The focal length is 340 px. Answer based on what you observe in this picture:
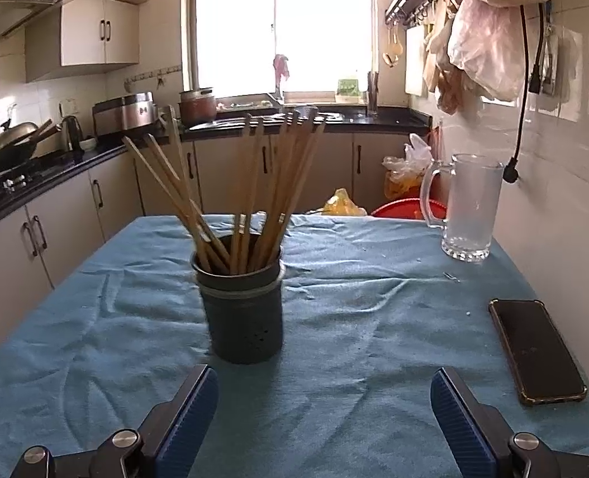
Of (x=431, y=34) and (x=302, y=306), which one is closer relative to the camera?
(x=302, y=306)

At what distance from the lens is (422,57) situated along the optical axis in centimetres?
134.1

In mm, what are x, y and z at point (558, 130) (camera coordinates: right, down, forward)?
(461, -213, 457)

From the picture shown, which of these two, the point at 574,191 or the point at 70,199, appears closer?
the point at 574,191

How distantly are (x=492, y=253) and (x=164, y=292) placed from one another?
19.64 inches

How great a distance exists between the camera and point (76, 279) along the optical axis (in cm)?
46.5

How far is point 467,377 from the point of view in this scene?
0.895 ft

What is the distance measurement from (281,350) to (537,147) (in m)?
0.61

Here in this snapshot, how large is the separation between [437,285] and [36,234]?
125.0 cm

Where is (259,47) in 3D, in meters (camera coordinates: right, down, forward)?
(-0.241, -1.204, 1.908)

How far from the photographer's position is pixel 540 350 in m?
0.28

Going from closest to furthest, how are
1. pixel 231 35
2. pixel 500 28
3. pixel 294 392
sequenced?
pixel 294 392
pixel 500 28
pixel 231 35

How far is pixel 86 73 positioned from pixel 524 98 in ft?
7.32

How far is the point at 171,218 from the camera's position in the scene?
0.67 m

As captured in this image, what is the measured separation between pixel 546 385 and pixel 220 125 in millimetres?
1645

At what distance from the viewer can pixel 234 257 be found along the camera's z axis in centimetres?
31.7

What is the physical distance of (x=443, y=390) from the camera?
9.3 cm

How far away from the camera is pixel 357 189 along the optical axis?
5.061ft

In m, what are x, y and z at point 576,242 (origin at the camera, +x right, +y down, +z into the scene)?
(0.453, -0.009, 0.417)

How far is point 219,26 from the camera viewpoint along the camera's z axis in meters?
1.87

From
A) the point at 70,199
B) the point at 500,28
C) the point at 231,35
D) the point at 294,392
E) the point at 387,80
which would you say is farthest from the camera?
the point at 231,35

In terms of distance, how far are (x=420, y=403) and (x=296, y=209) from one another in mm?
1404

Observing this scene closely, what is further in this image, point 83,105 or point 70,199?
point 83,105
